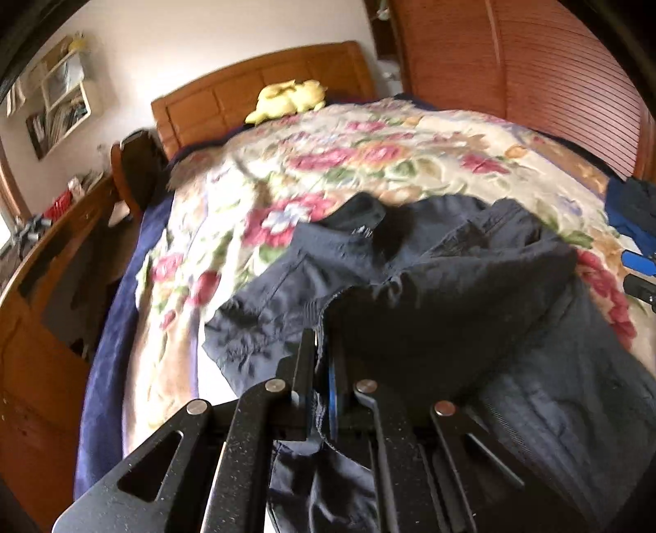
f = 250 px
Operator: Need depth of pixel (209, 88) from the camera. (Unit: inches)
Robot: Its depth is about 44.2 inches.
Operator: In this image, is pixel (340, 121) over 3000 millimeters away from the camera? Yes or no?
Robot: No.
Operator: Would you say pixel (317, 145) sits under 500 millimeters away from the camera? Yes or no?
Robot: No.
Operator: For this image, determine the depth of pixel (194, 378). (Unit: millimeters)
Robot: 295 millimeters, roughly.
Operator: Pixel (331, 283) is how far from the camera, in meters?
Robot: I'd say 0.332 meters.
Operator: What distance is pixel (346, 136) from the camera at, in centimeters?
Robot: 88.8 centimeters or so.
